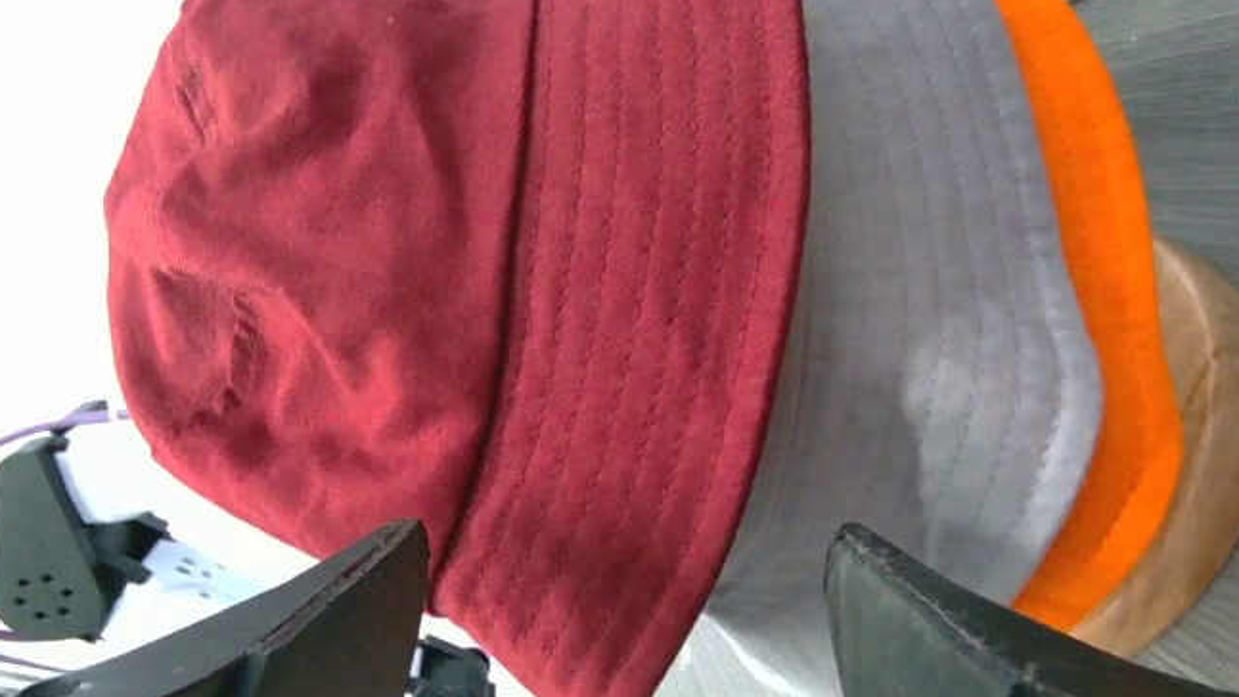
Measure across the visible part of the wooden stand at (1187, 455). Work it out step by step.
Real size ~ 10.3 cm
Edge pixels: (1148, 644), (1225, 280)
Apparent size = sqrt((1225 - 1148)**2 + (644 - 280)**2) = 372 px
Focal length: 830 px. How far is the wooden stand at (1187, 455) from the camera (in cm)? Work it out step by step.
Distance = focal length * real size / apparent size = 830 * 10.3 / 372 = 23.0 cm
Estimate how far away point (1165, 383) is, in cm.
16.7
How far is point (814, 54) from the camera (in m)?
0.174
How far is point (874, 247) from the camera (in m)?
0.164
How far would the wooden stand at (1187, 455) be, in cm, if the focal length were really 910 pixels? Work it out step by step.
Distance = focal length * real size / apparent size = 910 * 10.3 / 372 = 25.2 cm
